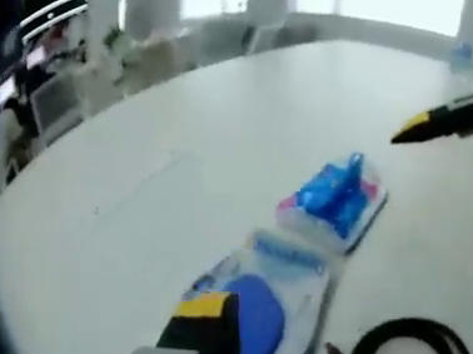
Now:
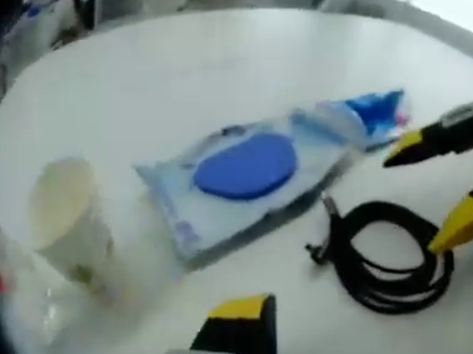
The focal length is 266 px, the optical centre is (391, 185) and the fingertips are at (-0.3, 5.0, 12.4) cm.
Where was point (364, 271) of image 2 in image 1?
out of view
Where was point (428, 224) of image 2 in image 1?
[435, 324]
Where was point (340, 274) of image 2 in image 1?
out of view
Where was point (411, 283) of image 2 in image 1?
out of view
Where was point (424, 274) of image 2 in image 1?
out of view
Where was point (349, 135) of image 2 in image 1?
[322, 249]
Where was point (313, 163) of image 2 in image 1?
[299, 305]
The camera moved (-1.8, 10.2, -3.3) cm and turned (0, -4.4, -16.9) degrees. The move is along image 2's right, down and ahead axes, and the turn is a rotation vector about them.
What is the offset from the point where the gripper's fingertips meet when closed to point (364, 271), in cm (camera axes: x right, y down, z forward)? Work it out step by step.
Match in image 1: out of view, so can't triangulate
Depth by eye ≈ 18.5 cm
Right of the camera ≈ -1.9 cm
Down from the camera ≈ 6.3 cm
Offset = (right, down, depth) - fingertips = (-1.9, 6.3, 18.5) - (-0.3, 5.0, 12.4) = (-1.6, 1.3, 6.1) cm
If I closed now, would that point be between the fingertips? no
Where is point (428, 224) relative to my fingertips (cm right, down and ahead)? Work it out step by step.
Match in image 1: (435, 324)
Lens distortion: too large to triangulate
Depth by eye ≈ 25.2 cm
Right of the camera = (x - centre x) · depth / focal length = (428 - 391) · 25.2 / 266 = 3.5 cm
Down from the camera = (y - centre y) · depth / focal length = (224 - 185) · 25.2 / 266 = 3.7 cm
Offset = (right, down, depth) - fingertips = (3.5, 3.7, 25.2) - (-0.3, 5.0, 12.4) = (3.8, -1.3, 12.8) cm
If I closed now, would that point be between the fingertips? no
